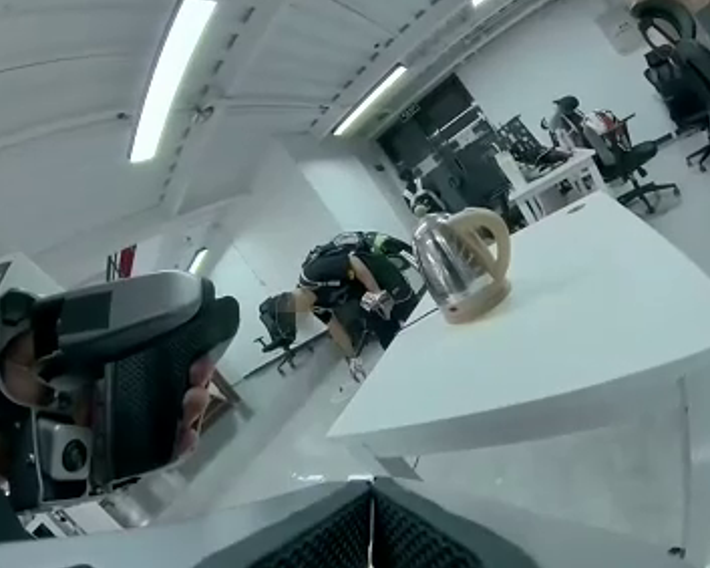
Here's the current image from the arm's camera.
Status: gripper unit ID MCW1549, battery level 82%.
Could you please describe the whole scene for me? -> The photo shows a white-walled room with long ceiling lights, seen at a tilt. A clear kettle with a beige base and handle stands on a white table, while a person in dark clothing bends over beyond it. Office chairs and a cluttered desk are in the background, and a hand holding a dark device is on the left.
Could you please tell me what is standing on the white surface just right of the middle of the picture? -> A clear kettle with a beige handle.
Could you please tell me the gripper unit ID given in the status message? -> The gripper unit ID is MCW1549.
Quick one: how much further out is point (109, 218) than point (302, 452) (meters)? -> 0.49m
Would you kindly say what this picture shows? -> It shows a tilted view of a bright indoor workspace, with a kettle on a white table, a person bending over behind it, and gripper equipment in the foreground.
